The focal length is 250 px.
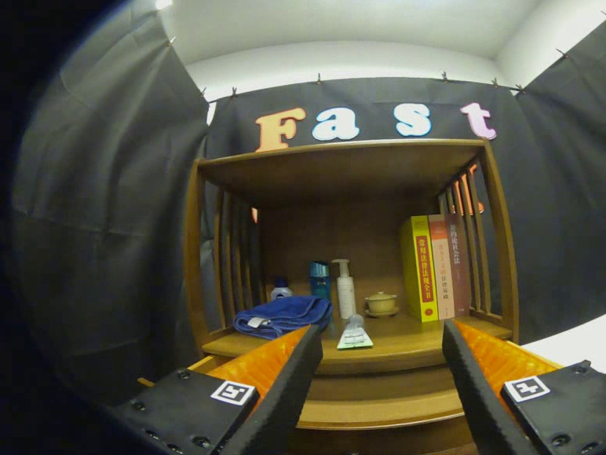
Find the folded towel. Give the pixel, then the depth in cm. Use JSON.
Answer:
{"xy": [283, 316], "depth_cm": 54.5}

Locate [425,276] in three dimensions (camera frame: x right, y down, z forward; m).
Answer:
(0.259, 0.126, 0.495)

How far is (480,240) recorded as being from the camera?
1.435 ft

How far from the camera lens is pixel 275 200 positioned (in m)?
0.72

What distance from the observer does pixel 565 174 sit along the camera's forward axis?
74.8cm

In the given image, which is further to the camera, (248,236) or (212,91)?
(212,91)

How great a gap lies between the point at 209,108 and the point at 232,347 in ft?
5.68

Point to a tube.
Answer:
[355,334]

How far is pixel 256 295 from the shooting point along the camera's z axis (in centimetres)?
74.5

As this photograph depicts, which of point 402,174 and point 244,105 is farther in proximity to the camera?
point 244,105

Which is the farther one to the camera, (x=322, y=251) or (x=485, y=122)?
(x=485, y=122)

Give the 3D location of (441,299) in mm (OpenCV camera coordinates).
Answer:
(293, 187, 475)

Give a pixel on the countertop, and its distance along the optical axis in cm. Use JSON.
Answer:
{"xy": [399, 339], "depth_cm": 40.8}

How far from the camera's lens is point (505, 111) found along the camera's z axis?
40.05 inches

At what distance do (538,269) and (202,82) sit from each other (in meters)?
2.86

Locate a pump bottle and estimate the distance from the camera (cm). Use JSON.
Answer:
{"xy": [344, 289], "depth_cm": 68.2}

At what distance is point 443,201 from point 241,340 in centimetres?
65.3

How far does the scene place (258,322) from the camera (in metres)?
0.51

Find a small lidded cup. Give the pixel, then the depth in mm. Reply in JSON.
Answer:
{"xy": [381, 302], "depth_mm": 620}

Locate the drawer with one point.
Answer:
(376, 414)

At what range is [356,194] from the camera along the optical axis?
669 millimetres

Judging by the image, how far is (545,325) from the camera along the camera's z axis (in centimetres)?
71.7

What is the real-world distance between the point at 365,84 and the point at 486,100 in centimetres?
79.6
